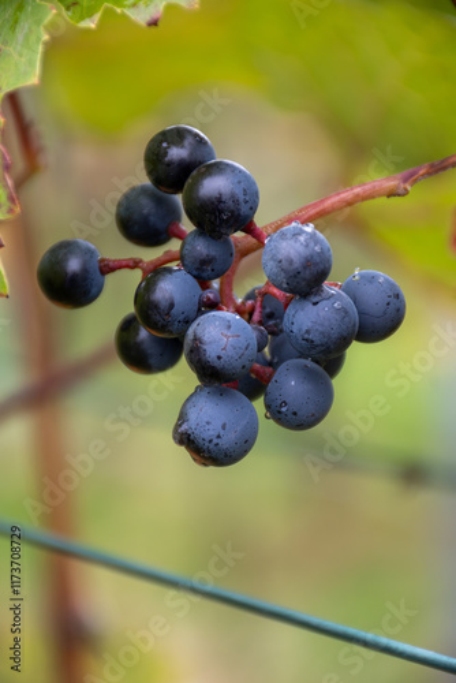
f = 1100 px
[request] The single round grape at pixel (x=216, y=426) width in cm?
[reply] 1.4
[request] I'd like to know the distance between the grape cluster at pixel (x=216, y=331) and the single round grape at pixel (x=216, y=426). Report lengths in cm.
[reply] 1.6
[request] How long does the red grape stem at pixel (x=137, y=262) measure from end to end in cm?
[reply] 1.5
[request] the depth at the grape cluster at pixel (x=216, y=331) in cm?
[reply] 17.5
